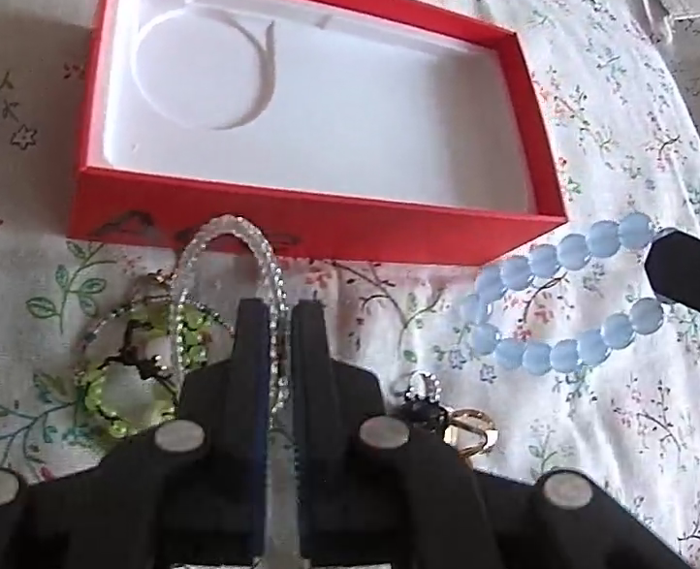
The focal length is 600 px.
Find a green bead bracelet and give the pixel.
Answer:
(137, 384)

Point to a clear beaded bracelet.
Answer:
(221, 237)

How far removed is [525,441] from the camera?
256 mm

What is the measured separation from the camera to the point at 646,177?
0.378 metres

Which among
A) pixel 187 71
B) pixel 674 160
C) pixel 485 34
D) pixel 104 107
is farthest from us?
pixel 674 160

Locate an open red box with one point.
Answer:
(302,219)

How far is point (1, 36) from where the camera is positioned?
181mm

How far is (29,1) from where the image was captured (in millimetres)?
189

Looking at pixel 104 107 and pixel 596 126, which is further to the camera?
pixel 596 126

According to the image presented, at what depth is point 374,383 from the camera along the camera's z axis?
0.098 meters

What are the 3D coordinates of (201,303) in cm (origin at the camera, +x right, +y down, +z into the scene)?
(-5.1, 0.7, 20.4)

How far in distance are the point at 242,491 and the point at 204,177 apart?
12.4 centimetres

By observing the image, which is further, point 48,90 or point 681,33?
point 681,33

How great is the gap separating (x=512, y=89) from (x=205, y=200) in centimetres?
15.2

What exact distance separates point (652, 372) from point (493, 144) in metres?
0.188

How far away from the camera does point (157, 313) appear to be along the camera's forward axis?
0.196 m

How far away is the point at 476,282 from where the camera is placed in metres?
0.264

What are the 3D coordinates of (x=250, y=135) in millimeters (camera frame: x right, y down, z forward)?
(-33, -49, 191)

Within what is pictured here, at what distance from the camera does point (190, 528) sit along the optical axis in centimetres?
7.1

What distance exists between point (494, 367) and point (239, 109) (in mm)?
156
